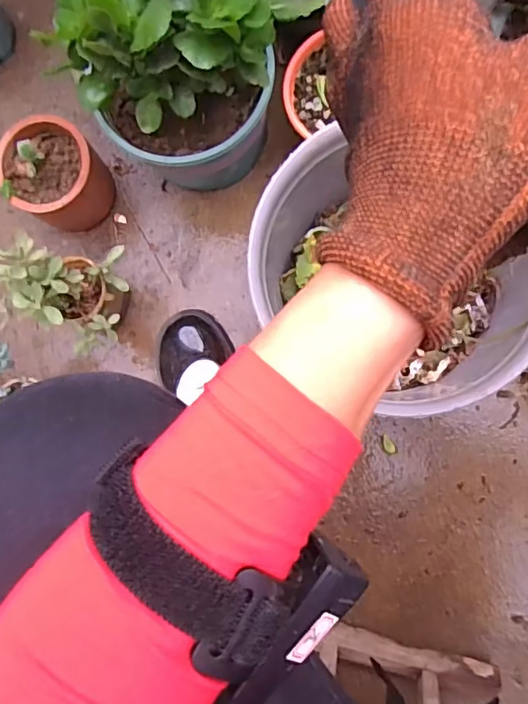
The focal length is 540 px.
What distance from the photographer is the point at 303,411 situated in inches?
6.51

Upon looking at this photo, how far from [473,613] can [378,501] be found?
0.177 meters

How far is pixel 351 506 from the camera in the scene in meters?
0.696

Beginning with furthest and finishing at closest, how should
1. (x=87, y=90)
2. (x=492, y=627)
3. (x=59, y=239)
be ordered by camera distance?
1. (x=59, y=239)
2. (x=492, y=627)
3. (x=87, y=90)

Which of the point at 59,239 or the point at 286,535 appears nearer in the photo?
the point at 286,535

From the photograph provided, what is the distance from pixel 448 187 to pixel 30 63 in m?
0.831

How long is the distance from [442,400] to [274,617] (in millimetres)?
290

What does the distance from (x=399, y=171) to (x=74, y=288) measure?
507 millimetres

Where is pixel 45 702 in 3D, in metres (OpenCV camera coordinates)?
(-0.066, 0.106, 0.159)

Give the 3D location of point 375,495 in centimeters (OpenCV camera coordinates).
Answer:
(14.5, 18.7, 69.2)

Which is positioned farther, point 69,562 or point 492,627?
point 492,627

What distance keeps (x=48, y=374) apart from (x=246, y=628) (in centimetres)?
64.9

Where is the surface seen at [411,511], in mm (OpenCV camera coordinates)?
(191, 207, 687)

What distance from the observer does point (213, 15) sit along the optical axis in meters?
0.467

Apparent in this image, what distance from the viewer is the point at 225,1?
46.5 centimetres

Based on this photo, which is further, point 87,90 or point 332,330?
point 87,90

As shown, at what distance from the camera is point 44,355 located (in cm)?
75.4

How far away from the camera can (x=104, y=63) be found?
490 millimetres

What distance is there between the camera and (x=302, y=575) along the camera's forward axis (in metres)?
0.221

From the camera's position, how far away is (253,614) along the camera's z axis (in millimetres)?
178

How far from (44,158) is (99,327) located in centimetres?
22.7

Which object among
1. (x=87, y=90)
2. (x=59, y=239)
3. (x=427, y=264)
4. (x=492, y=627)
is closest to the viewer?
(x=427, y=264)

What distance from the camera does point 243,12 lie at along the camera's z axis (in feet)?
1.492
